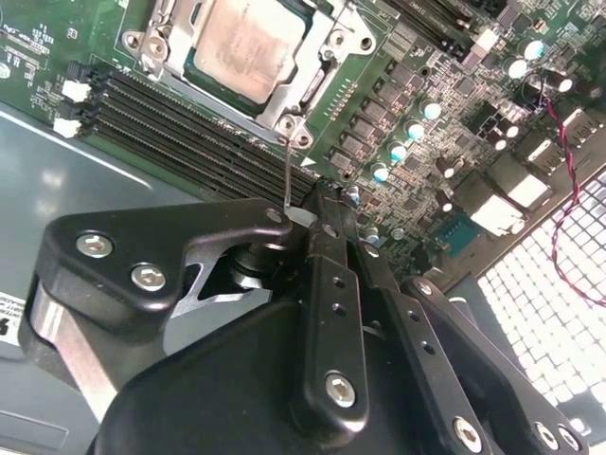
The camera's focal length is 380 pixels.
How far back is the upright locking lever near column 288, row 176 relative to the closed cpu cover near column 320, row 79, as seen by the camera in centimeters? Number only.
3.0

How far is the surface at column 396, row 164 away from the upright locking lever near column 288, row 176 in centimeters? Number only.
6.0

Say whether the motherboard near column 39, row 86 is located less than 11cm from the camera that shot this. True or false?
false

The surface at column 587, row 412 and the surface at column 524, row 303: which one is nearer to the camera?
surface at column 587, row 412

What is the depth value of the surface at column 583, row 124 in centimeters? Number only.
17.9

